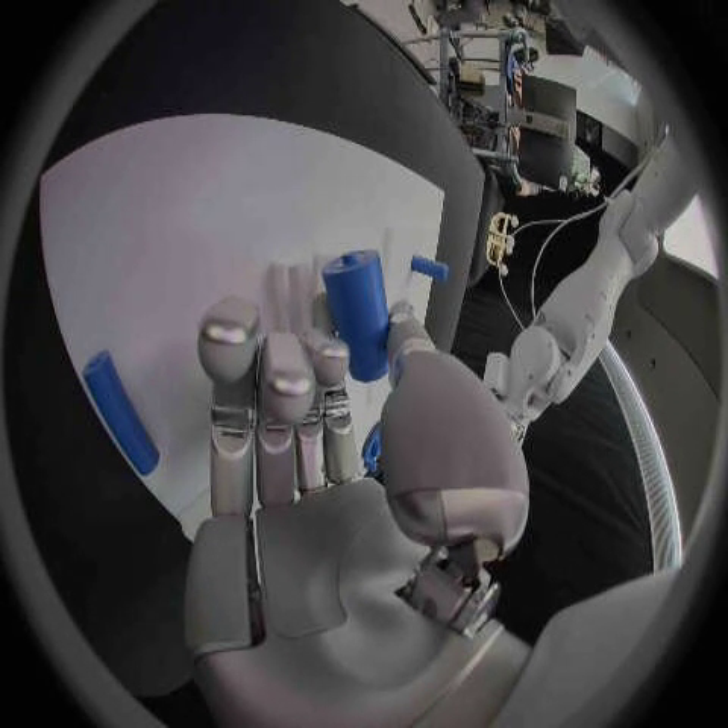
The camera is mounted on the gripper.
> the depth at the spot at <185, 342>?
That's 7.8 centimeters.
> For this image, is the camera closer to the spot at <440, 325> or not, when compared with the spot at <225, 223>? Reply YES or NO.
NO.
> If I'm looking through this camera, how far away is the spot at <275, 207>?
I'd estimate 9.1 centimeters.
> What's the distance from my viewpoint to the spot at <175, 316>?
Depth: 7.0 centimeters.
> In this photo, does the spot at <179, 334> lie less than 3 centimeters from the point the shot was taken from? Reply YES or NO.
NO.
> The spot at <390, 266> is how far from the camera?
Maybe 19.0 centimeters.
> Give the 3D distance separating the spot at <225, 223> and the spot at <179, 334>.
Approximately 4.7 centimeters.
